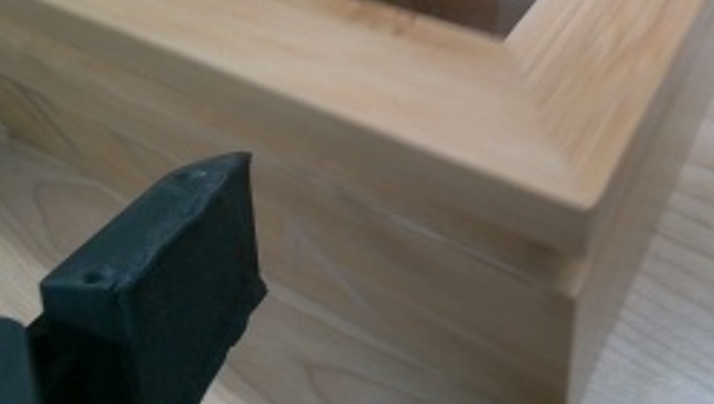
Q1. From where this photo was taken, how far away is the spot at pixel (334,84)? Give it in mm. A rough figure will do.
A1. about 89 millimeters

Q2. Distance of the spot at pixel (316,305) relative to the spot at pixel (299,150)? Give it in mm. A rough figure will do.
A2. about 90 millimeters

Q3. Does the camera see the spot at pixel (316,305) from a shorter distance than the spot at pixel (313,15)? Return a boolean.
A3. false

